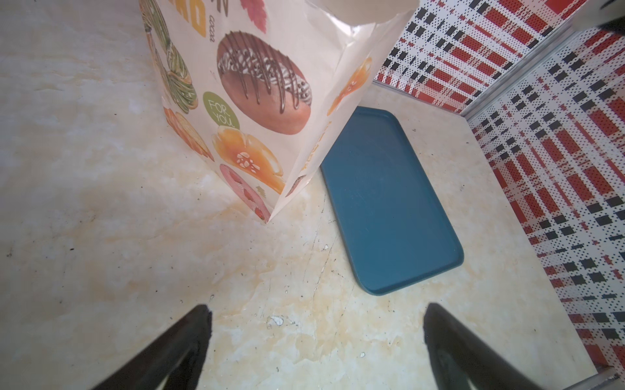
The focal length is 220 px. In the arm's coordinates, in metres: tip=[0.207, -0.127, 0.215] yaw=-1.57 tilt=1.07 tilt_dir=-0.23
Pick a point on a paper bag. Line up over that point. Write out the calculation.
Paper bag: at (265, 69)
Where the gripper would land: (248, 333)
Error right in the picture ≈ -0.038 m (measured in the arm's xy plane; from this camera angle, the point appears right of the landing spot)
Error up in the picture ≈ 0.133 m
Picture right, in the arm's axes = (cos(yaw), sin(yaw)) = (cos(-1.57), sin(-1.57)) = (0.001, -1.000)
Picture up, in the arm's axes = (-sin(yaw), cos(yaw)) = (1.000, 0.001)
Move = error right × picture right + error up × picture up = -0.038 × (0.001, -1.000) + 0.133 × (1.000, 0.001) = (0.133, 0.038) m
New position = tip + move = (0.207, -0.127) + (0.133, 0.038) = (0.340, -0.089) m
Length of the move = √(0.133² + 0.038²) = 0.138 m
Already lined up (within 0.02 m)? 0.138 ≥ 0.02, so no
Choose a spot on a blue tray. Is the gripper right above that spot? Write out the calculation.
Blue tray: at (402, 244)
Where the gripper would land: (248, 333)
Error right in the picture ≈ 0.254 m
Error up in the picture ≈ 0.130 m
Picture right, in the arm's axes = (cos(yaw), sin(yaw)) = (cos(-1.57), sin(-1.57)) = (0.001, -1.000)
Picture up, in the arm's axes = (-sin(yaw), cos(yaw)) = (1.000, 0.001)
Move = error right × picture right + error up × picture up = 0.254 × (0.001, -1.000) + 0.130 × (1.000, 0.001) = (0.130, -0.254) m
New position = tip + move = (0.207, -0.127) + (0.130, -0.254) = (0.337, -0.381) m
Length of the move = √(0.130² + (-0.254)²) = 0.285 m
Lined up (within 0.02 m)? 0.285 ≥ 0.02, so no
